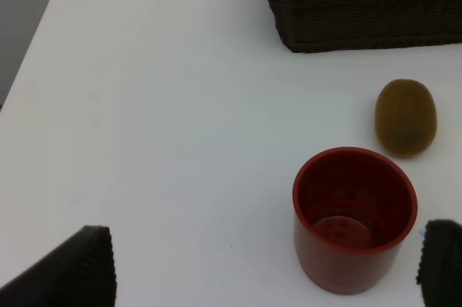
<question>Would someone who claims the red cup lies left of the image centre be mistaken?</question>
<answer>Yes</answer>
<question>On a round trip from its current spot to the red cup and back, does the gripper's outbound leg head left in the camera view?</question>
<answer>No</answer>
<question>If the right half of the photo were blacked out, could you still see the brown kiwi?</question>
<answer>No</answer>
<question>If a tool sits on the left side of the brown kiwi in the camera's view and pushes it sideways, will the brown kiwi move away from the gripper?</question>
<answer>Yes</answer>
